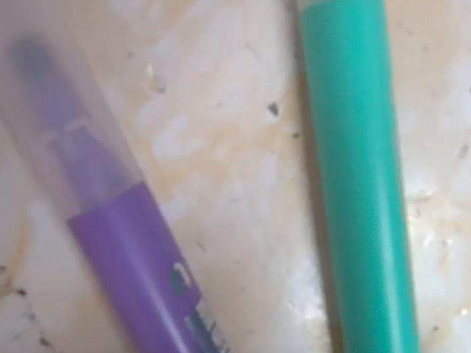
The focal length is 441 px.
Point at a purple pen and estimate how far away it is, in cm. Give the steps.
Location: (168, 341)
Opposite edges: (113, 314), (191, 273)
Size in the image = sqrt((191 - 113)^2 + (314 - 273)^2) = 88 px
Actual size ≈ 1.6 cm
Depth = focal length * actual size / size in the image = 441 * 1.6 / 88 = 8.0 cm
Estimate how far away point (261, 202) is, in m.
0.088
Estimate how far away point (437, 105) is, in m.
0.090
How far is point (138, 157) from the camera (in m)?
0.082
